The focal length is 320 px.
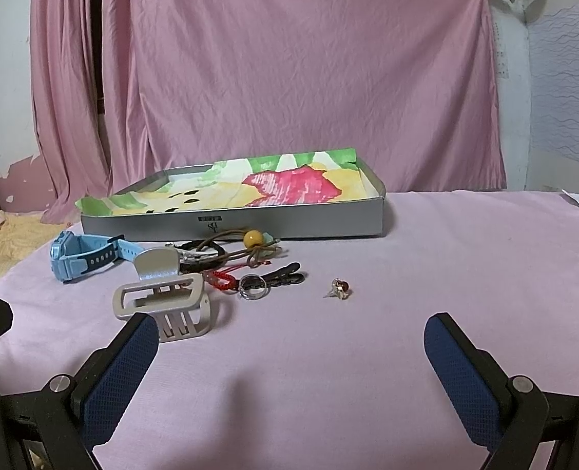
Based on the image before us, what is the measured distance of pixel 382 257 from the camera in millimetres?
260

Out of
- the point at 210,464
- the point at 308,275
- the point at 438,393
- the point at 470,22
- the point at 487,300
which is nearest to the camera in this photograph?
the point at 210,464

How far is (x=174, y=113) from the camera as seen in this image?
3.422 feet

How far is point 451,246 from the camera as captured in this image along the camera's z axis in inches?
10.48

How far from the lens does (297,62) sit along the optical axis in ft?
3.279

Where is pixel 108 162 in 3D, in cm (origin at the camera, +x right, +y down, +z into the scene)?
(-92.3, -36.4, 138.6)

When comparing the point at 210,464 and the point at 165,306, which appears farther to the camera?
the point at 165,306

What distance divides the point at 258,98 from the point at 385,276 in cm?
97.9

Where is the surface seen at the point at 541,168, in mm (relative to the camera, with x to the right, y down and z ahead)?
(1062, -270, 995)

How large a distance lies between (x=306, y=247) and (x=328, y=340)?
123mm

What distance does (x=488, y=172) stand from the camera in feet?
3.458

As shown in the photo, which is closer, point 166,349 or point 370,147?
point 166,349

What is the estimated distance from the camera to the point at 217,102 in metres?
1.048

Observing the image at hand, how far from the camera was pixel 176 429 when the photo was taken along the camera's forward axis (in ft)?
0.403

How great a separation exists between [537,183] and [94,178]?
2120 mm

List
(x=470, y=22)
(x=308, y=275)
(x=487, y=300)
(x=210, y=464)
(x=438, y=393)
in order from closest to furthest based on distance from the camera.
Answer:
(x=210, y=464), (x=438, y=393), (x=487, y=300), (x=308, y=275), (x=470, y=22)

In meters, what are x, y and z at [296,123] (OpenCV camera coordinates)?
(0.026, -0.390, 1.064)

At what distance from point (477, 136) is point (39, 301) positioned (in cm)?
130.4

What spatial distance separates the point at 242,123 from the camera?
3.508ft

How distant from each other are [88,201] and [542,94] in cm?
151.4

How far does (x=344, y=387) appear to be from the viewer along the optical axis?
14.4 cm

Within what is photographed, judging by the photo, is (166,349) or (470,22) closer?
(166,349)

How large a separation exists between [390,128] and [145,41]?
0.985m
